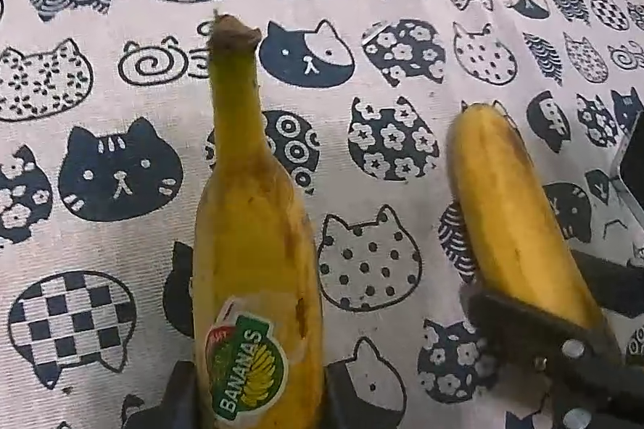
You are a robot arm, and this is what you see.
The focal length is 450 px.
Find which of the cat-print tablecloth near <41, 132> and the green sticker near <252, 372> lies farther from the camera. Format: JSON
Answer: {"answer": "cat-print tablecloth"}
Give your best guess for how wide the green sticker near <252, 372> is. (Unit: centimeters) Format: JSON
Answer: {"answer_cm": 1.8}
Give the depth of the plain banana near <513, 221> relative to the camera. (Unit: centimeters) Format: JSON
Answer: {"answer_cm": 13.7}
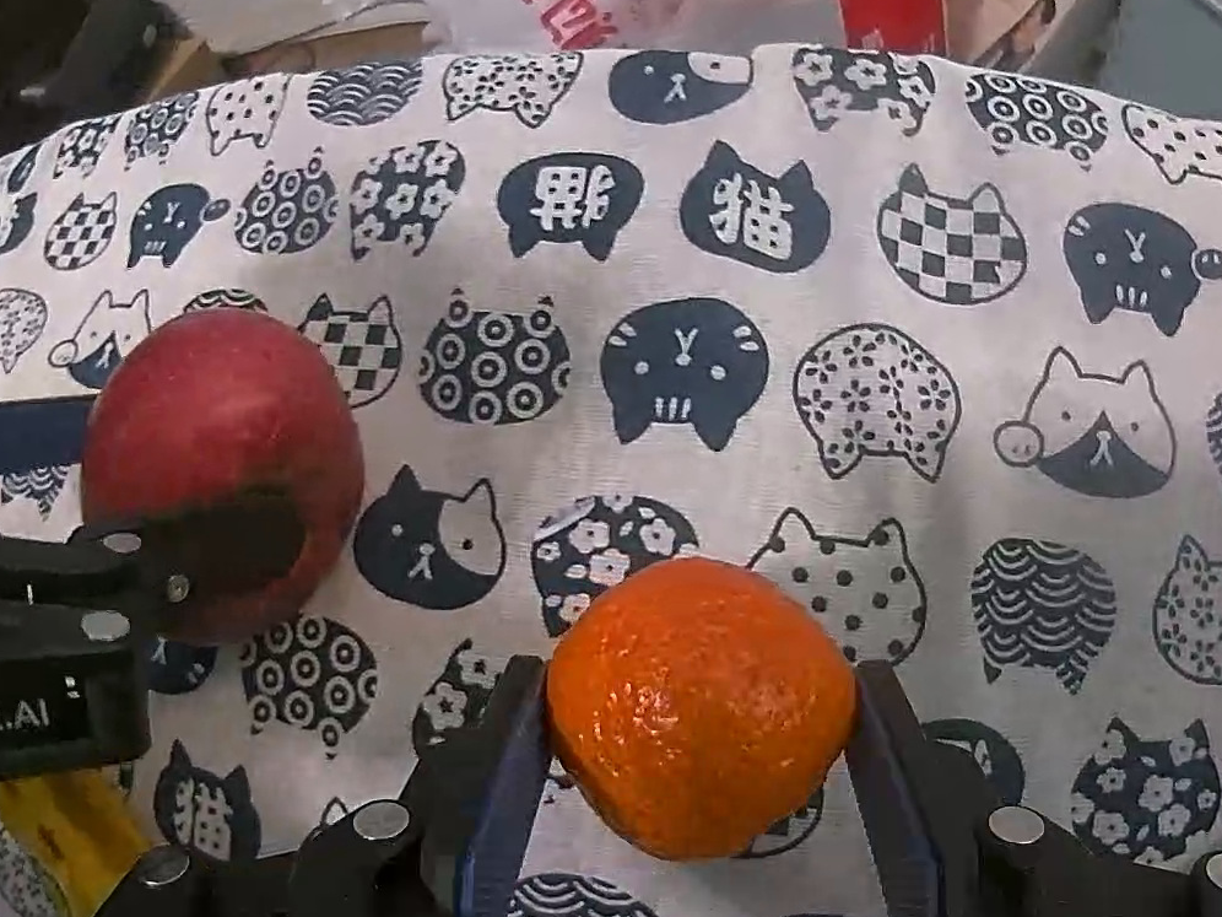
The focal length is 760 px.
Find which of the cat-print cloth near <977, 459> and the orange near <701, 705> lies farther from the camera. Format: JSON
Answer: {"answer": "cat-print cloth"}
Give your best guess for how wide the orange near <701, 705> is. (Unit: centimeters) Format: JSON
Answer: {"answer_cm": 4.1}
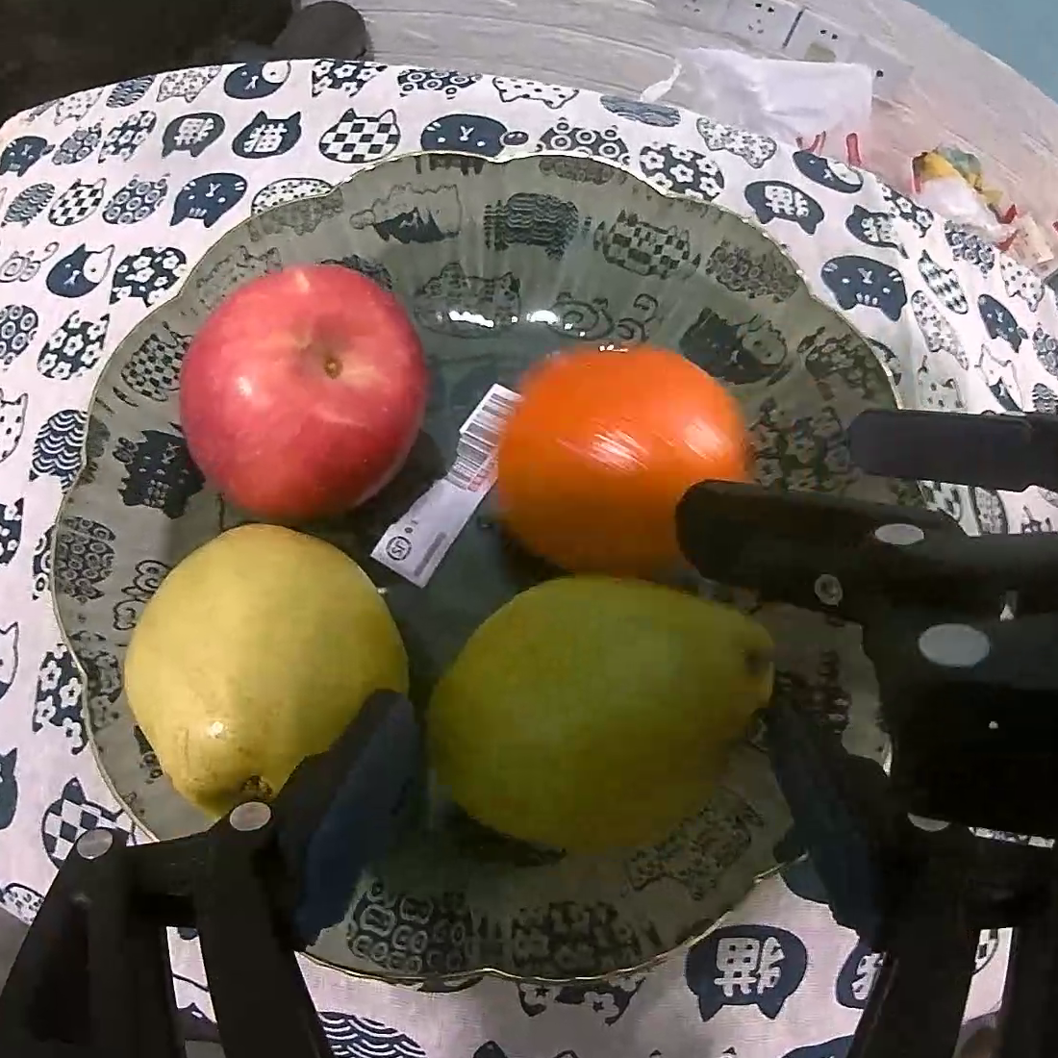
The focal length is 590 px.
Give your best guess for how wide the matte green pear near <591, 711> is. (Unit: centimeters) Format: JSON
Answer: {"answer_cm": 5.6}
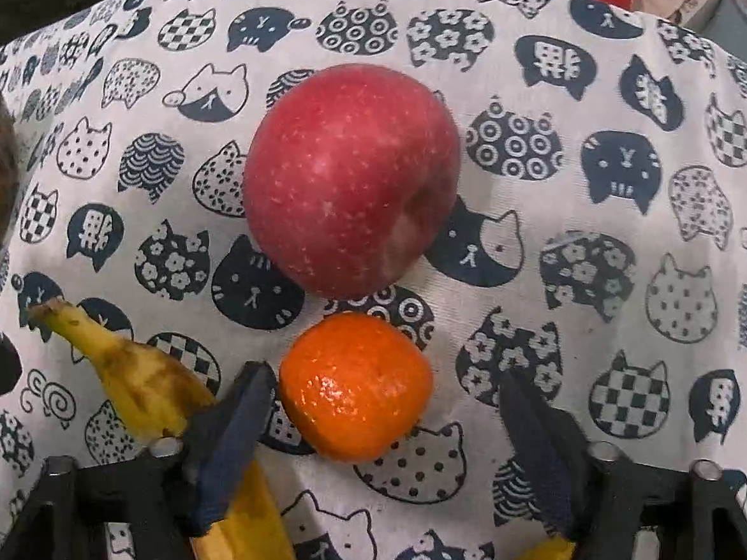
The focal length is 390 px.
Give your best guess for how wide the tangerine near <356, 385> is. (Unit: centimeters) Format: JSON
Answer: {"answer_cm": 4.3}
